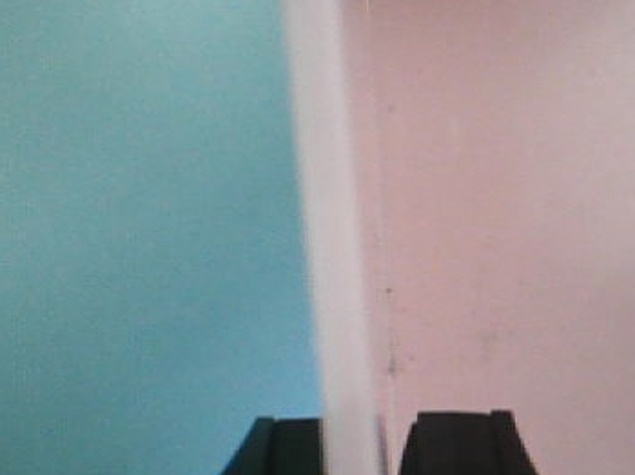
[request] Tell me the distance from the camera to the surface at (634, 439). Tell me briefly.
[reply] 17.7 centimeters, roughly.
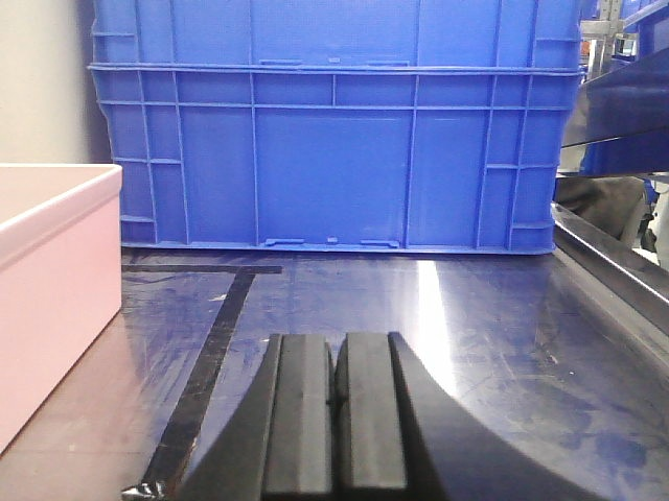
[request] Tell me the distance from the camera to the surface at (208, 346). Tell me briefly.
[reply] 32.6 centimeters, roughly.
